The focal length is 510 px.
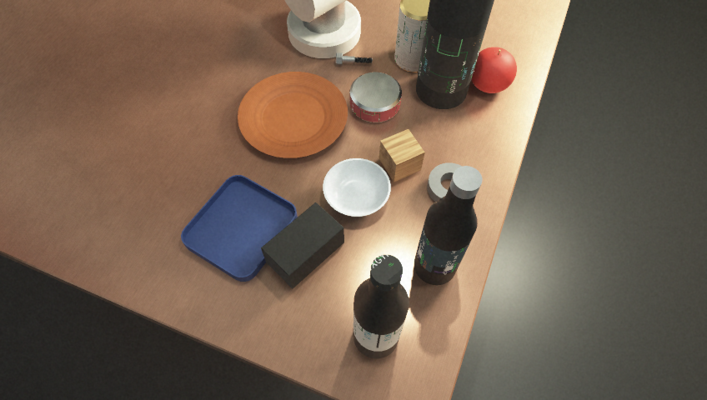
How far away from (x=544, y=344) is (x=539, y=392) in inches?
4.57

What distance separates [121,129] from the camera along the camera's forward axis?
839 mm

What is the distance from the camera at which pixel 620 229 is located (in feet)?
4.709

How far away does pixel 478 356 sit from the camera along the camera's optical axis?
4.142ft

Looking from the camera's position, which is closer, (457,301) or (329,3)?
(457,301)

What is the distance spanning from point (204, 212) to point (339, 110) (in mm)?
271

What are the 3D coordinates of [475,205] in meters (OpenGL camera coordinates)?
(0.183, -0.008, -0.773)

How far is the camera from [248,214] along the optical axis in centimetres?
76.0

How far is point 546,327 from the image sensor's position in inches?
51.10

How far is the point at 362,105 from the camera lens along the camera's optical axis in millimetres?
822

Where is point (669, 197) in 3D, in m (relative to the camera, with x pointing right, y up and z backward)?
(0.912, 0.008, -1.488)

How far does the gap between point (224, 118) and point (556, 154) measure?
1090 mm

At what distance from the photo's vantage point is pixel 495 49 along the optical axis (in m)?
0.838

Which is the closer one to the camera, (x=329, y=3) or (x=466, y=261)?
(x=466, y=261)

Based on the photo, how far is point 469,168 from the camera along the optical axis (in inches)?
20.84

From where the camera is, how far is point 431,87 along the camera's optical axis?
0.828 metres

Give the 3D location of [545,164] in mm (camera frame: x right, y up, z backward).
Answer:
(576, 106, -1541)

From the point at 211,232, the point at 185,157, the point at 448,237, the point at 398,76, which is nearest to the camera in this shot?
the point at 448,237

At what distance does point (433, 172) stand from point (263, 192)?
259mm

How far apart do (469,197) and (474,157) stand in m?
0.303

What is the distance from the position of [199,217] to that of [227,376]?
2.067ft

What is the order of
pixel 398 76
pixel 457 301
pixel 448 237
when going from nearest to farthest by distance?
pixel 448 237 < pixel 457 301 < pixel 398 76
